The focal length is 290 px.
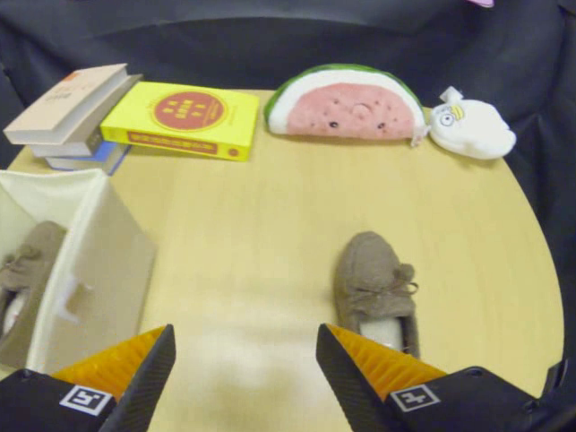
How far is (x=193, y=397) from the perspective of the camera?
0.233m

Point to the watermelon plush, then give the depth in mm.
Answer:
(346,105), 450 mm

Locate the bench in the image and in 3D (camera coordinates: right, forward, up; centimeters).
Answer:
[253, 235], at (-4.4, 37.4, -2.9)

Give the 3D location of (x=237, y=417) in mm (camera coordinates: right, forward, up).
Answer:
(-42, 225, -242)

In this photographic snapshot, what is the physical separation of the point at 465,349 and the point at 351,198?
30.7 centimetres

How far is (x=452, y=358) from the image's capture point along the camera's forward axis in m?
0.275

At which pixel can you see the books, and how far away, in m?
[76, 111], 0.384 m

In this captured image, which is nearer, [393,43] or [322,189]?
[322,189]

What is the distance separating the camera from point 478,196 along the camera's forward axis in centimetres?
47.1

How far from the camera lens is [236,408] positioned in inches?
9.14

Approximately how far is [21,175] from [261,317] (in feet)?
1.088

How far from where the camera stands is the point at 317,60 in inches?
25.64

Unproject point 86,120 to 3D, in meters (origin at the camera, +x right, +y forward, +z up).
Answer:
(-0.359, 0.399, 0.197)

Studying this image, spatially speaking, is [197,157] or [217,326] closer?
[217,326]

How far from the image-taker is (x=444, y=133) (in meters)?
0.502

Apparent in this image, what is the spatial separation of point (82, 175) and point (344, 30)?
700mm

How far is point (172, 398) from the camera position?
228 millimetres

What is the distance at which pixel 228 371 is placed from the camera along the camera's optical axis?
259 mm

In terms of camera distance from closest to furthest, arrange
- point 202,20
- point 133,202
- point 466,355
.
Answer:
point 466,355
point 133,202
point 202,20

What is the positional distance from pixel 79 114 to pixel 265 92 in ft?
1.335
